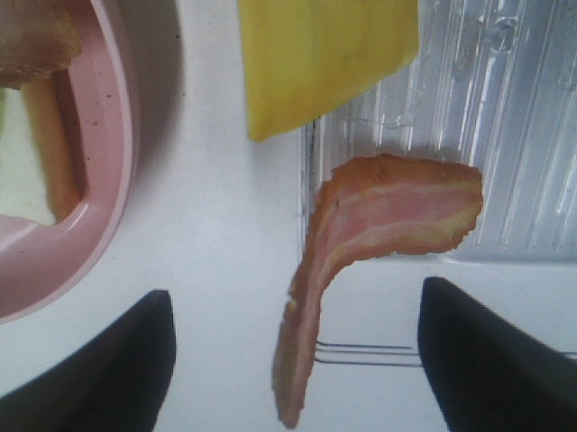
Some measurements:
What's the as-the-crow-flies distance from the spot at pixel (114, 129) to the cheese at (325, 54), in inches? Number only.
3.7

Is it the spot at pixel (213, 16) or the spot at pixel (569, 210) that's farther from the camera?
spot at pixel (569, 210)

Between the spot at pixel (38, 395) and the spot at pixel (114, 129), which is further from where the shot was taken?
spot at pixel (114, 129)

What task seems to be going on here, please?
The gripper seems to be picking up or placing a strip of bacon.

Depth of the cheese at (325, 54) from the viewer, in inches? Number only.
4.3

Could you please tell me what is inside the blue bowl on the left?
The bowl is pink; it holds food pieces.

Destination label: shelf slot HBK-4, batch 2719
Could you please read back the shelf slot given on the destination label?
HBK-4

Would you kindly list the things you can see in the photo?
Bacon strip, yellow slice, pink bowl with food, clear ribbed tray, dark gripper fingers.

